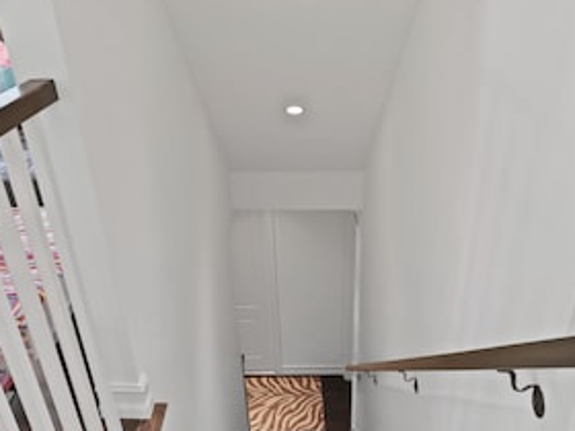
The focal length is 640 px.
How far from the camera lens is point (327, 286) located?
5528mm

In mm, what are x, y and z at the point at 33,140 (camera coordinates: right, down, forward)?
(-588, -166, 1548)

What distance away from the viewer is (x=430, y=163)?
2.25m

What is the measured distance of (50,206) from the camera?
5.24 feet

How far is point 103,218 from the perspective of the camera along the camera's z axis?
1695 millimetres

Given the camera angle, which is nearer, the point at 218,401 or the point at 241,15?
the point at 241,15

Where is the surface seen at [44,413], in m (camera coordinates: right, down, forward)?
(-0.54, 0.44, 1.39)

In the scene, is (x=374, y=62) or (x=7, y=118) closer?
(x=7, y=118)

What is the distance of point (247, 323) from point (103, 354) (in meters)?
3.88

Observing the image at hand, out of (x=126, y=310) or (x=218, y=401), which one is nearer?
(x=126, y=310)

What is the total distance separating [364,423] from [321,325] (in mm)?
1152

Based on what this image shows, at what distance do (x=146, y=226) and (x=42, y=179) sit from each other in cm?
58

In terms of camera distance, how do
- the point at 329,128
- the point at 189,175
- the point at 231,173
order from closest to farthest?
the point at 189,175, the point at 329,128, the point at 231,173

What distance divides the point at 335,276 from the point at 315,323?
0.52 meters

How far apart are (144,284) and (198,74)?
49.1 inches

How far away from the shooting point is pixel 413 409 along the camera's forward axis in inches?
111

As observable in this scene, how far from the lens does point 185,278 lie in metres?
2.82

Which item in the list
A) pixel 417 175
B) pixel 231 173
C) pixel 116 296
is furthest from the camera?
pixel 231 173

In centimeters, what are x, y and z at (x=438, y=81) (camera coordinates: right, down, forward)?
(50, -43, 213)

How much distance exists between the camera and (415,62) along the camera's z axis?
2.51 metres

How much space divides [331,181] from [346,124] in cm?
75

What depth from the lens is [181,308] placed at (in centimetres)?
269

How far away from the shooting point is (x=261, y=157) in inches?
155
